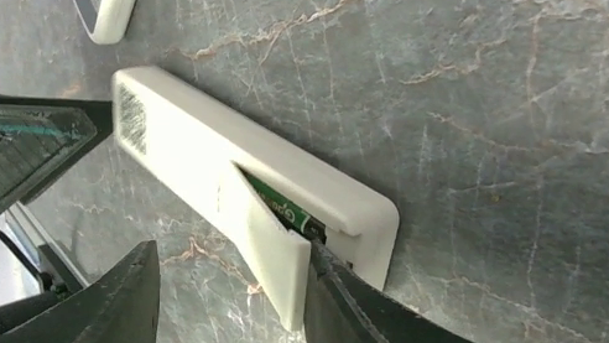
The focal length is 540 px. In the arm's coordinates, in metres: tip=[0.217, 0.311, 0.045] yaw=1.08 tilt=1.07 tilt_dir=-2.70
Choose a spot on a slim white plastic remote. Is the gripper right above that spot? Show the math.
Slim white plastic remote: pixel (270, 195)
Spot straight below the gripper: (268, 240)
Error right in the image ≈ -0.008 m
Error up in the image ≈ 0.011 m
Image right, in the arm's axes = (cos(yaw), sin(yaw)) = (cos(1.08), sin(1.08)) = (0.471, 0.882)
Image up, in the arm's axes = (-sin(yaw), cos(yaw)) = (-0.882, 0.471)
Move = error right × image right + error up × image up = -0.008 × (0.471, 0.882) + 0.011 × (-0.882, 0.471) = (-0.013, -0.002) m
Target = tip + move = (0.217, 0.311) + (-0.013, -0.002) = (0.204, 0.309) m
Length of the move = √((-0.013)² + (-0.002)²) = 0.013 m
Lined up (within 0.02 m)? 0.013 < 0.02, so yes
